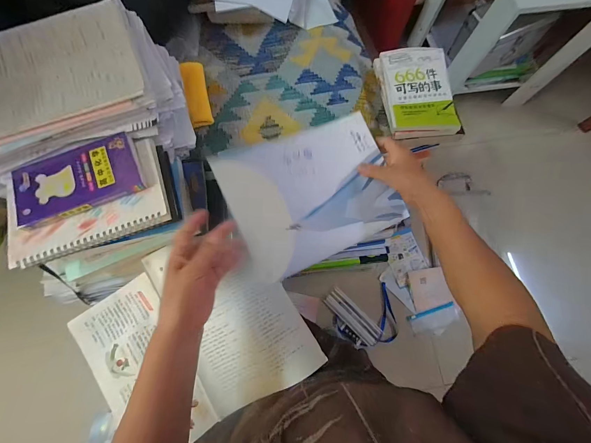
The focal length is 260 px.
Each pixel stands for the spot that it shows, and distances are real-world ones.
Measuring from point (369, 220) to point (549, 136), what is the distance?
1.135 m

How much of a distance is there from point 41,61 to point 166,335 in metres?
0.462

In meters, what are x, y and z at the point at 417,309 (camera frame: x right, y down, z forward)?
(0.397, 0.285, 0.851)

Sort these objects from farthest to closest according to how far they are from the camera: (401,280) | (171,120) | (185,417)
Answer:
1. (401,280)
2. (171,120)
3. (185,417)

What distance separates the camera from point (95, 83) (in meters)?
0.396

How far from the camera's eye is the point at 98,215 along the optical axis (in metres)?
0.374

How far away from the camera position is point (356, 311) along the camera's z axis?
0.845 m

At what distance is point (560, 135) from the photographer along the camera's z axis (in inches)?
40.19

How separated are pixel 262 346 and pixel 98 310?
28.8 centimetres

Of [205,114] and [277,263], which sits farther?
[205,114]

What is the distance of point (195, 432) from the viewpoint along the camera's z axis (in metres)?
0.418

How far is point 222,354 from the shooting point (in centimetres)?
43.5

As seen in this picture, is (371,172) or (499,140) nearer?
(371,172)

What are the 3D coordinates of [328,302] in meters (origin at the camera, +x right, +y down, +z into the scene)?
(0.107, 0.264, 0.851)

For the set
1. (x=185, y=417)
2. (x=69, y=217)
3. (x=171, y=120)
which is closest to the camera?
(x=185, y=417)

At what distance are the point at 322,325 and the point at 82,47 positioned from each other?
0.850m

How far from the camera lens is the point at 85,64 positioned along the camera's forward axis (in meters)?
0.406

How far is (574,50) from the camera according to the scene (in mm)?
862

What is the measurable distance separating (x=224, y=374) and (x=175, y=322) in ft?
0.641

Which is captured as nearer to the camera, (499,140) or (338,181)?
(338,181)

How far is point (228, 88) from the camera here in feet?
1.927

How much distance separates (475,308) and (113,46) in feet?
2.189

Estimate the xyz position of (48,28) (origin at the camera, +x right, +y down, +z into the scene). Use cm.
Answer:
(-40.2, -31.4, 42.7)
